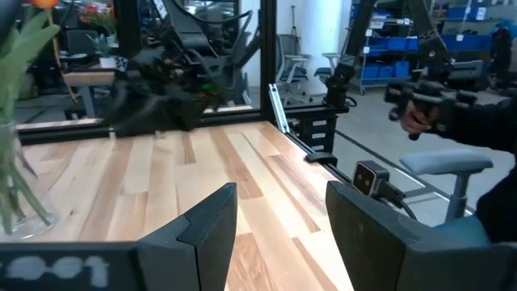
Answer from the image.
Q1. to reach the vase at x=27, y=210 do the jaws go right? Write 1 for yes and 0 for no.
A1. 0

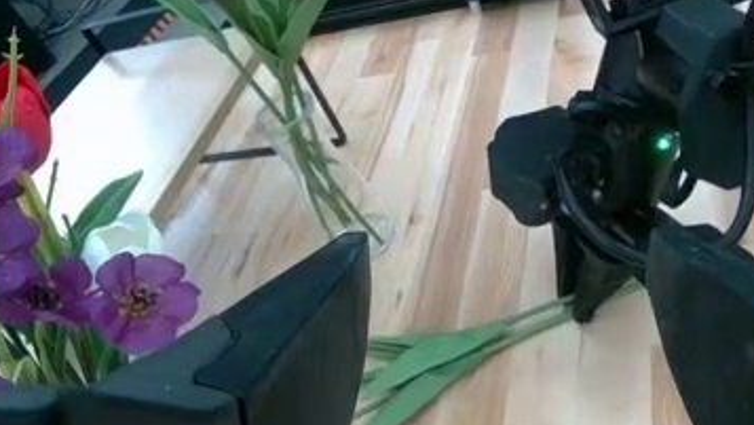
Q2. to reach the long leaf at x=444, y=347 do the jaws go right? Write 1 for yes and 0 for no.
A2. 0

